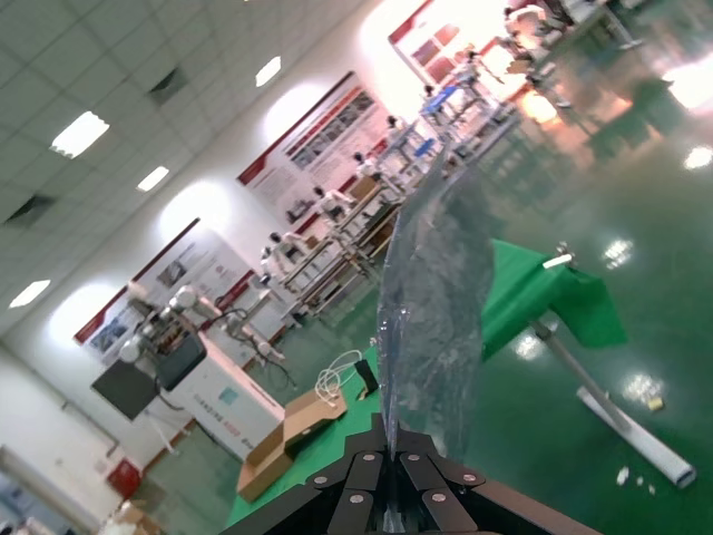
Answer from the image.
At what distance from the camera does the surface at (328, 88) appear? [cm] A rough figure will do. Number only.
922
How far apart are the surface at (69, 31) and the surface at (328, 88) in real space, point to point? [cm] A rough figure will do. Number only.
568
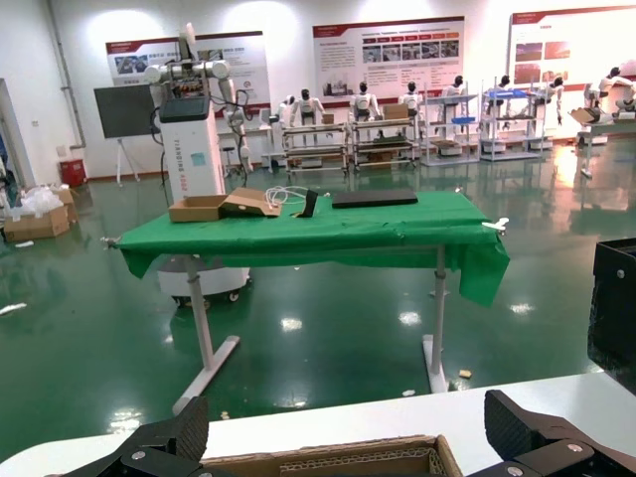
At what distance from the camera does the green-covered table at (308, 235) appear? [cm] A rough figure will do. Number only.
119
How far apart are the surface at (127, 251) and the green-covered table at (308, 235) in real space, point to point? [cm] A rough figure will do. Number only.
61
